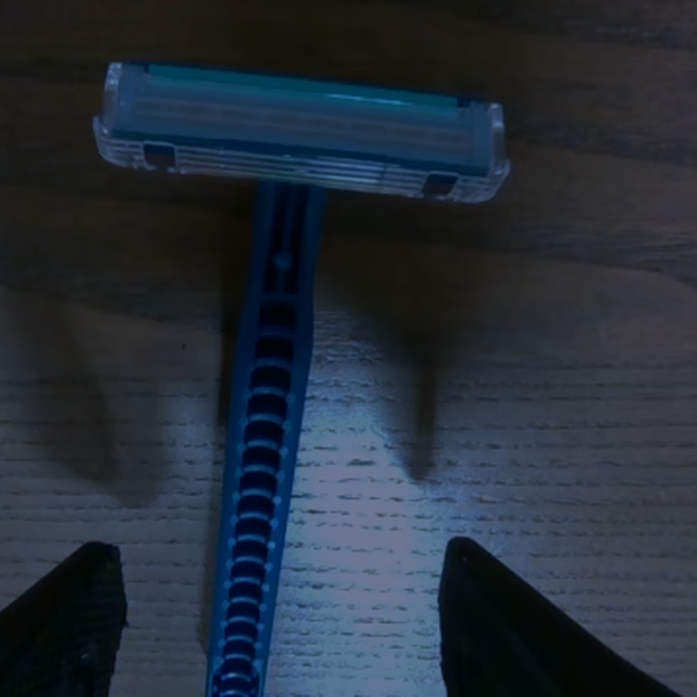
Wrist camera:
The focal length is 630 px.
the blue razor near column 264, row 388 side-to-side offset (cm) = right 0.1
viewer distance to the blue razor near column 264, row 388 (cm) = 8.9
